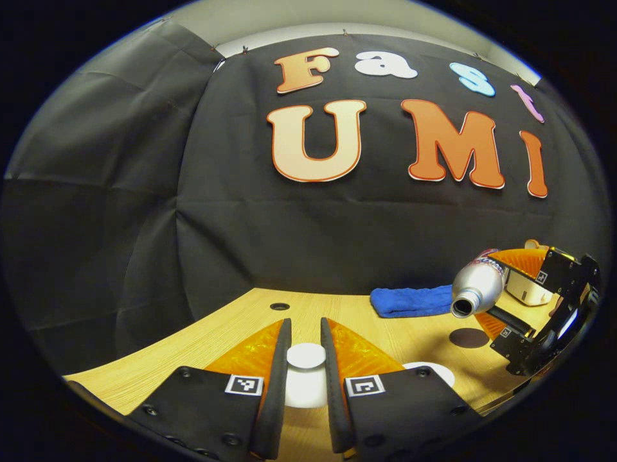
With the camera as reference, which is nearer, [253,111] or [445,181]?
[445,181]

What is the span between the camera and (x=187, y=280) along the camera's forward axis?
65.2 cm

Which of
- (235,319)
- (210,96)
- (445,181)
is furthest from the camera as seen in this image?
(210,96)

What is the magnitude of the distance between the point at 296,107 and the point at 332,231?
493 millimetres

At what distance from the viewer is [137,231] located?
0.457 m

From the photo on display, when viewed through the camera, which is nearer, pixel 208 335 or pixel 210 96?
pixel 208 335

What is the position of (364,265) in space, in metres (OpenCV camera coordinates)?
(0.178, 0.125, 0.624)

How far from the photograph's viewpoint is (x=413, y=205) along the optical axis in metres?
0.556

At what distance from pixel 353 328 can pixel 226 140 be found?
768 mm

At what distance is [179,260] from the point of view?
632mm

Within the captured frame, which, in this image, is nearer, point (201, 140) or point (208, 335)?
point (208, 335)

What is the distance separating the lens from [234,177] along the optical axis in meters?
0.641

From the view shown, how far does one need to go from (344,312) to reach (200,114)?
3.061 ft

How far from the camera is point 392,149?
539 millimetres

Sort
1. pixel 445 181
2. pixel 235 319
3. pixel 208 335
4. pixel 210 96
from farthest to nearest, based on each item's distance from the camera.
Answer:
pixel 210 96, pixel 445 181, pixel 235 319, pixel 208 335

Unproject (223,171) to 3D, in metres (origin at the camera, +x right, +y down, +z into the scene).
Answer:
(-0.288, -0.233, 0.636)

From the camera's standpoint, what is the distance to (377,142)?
54.4 centimetres

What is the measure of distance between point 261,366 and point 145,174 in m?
0.671

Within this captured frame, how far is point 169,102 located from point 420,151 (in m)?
0.869

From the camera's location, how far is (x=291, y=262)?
0.664 meters

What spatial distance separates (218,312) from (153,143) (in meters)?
0.627

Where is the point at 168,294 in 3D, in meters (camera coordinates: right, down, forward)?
(-0.491, 0.252, 0.565)

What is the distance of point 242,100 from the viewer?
0.604m
